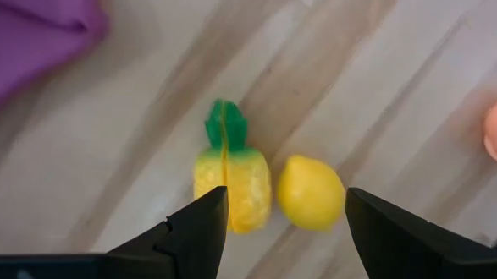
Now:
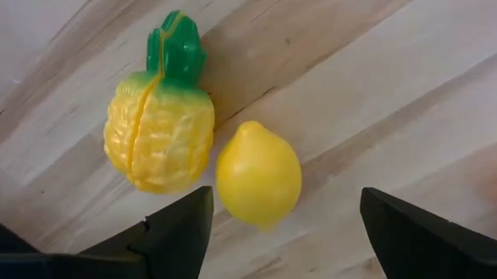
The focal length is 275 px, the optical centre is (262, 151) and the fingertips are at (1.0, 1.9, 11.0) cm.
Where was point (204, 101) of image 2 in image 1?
[258, 153]
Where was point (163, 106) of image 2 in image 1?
[240, 168]
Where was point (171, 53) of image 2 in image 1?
[231, 129]
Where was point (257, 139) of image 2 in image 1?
[303, 167]
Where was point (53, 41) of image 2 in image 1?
[124, 151]
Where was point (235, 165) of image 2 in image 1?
[292, 190]
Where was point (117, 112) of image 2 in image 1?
[204, 183]
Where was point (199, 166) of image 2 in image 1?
[270, 200]
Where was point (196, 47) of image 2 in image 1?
[241, 119]
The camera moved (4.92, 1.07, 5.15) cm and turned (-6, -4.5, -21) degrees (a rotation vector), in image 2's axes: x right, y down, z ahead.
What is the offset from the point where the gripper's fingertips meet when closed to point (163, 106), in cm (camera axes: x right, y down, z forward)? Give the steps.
Same point in image 1: (240, 168)
Lens distortion: small
With the camera's turn undone = (240, 168) rotated by (6, 4.5, 21) degrees = (262, 135)
Shift in x = 262 - 163 = 99 px
Pixels from centre = 262 - 262 = 0 px
Depth = (focal length · move right - pixels from centre · move ahead) / shift = (275 · 4.92 - 0 · 5.15) / 99 = (1353 - 0) / 99 = 1353 / 99 = 13.7 cm
Right of the camera = (x - centre x) · depth / focal length = (163 - 262) · 13.7 / 275 = -4.9 cm
Down from the camera = (y - centre y) · depth / focal length = (106 - 151) · 13.7 / 275 = -2.2 cm
Offset = (right, down, depth) - fingertips = (-4.9, -2.2, 13.7) - (1.0, 1.9, 11.0) = (-5.9, -4.1, 2.7) cm
Between the fingers? no
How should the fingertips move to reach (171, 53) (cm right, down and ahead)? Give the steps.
Same point in image 1: (231, 129)
Lens distortion: small
With the camera's turn undone = (231, 129) rotated by (6, 4.5, 21) degrees = (267, 95)
Shift in x = 267 - 171 = 96 px
Pixels from centre = 267 - 262 = 5 px
Depth = (focal length · move right - pixels from centre · move ahead) / shift = (275 · 4.92 - 5 · 5.15) / 96 = (1353 - 25.75) / 96 = 1327.25 / 96 = 13.8 cm
Right of the camera = (x - centre x) · depth / focal length = (171 - 262) · 13.8 / 275 = -4.6 cm
Down from the camera = (y - centre y) · depth / focal length = (53 - 151) · 13.8 / 275 = -4.9 cm
Offset = (right, down, depth) - fingertips = (-4.6, -4.9, 13.8) - (1.0, 1.9, 11.0) = (-5.6, -6.8, 2.8) cm
Between the fingers? no
